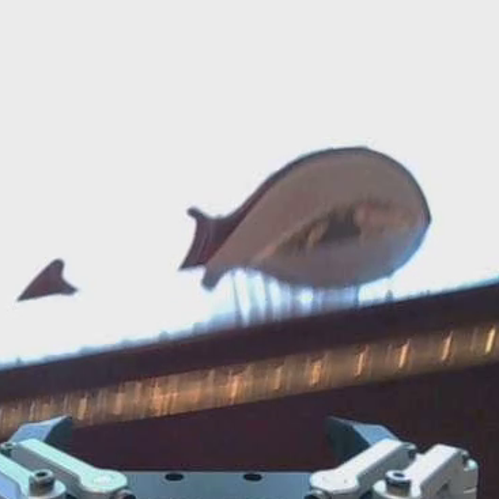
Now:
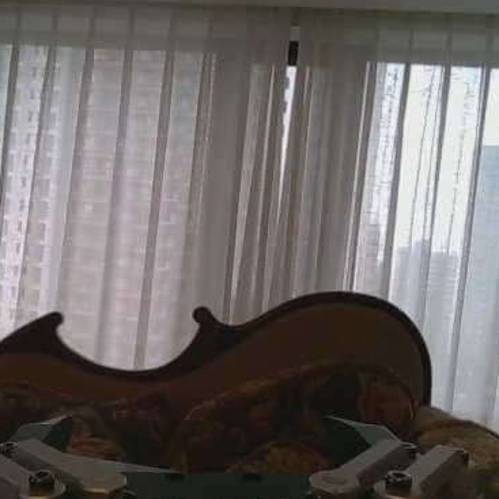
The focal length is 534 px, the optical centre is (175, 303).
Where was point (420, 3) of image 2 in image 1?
out of view
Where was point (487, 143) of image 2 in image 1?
out of view
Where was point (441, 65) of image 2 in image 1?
out of view
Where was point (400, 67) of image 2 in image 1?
out of view
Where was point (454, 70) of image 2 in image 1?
out of view
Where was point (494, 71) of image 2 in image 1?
out of view
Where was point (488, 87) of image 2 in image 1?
out of view
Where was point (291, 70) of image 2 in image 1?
out of view
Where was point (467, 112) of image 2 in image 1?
out of view
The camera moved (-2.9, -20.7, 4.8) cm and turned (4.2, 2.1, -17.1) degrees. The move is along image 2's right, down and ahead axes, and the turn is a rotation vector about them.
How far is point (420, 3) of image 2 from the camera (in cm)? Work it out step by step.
Match in image 1: out of view, so can't triangulate
Depth ≈ 212.8 cm
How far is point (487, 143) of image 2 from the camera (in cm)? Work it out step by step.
Match in image 1: out of view, so can't triangulate
Depth ≈ 236.0 cm
